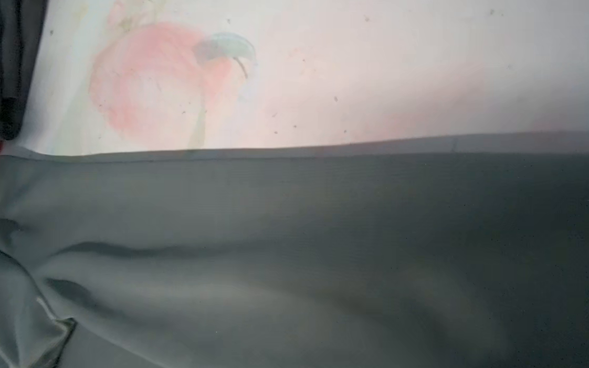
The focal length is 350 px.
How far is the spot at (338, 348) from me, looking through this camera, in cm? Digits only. 12.9
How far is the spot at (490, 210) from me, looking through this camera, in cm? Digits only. 11.5
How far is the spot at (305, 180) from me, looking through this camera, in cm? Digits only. 15.4
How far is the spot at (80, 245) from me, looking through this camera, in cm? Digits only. 24.1
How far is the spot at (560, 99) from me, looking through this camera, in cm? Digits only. 11.4
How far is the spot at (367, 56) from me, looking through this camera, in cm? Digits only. 15.3
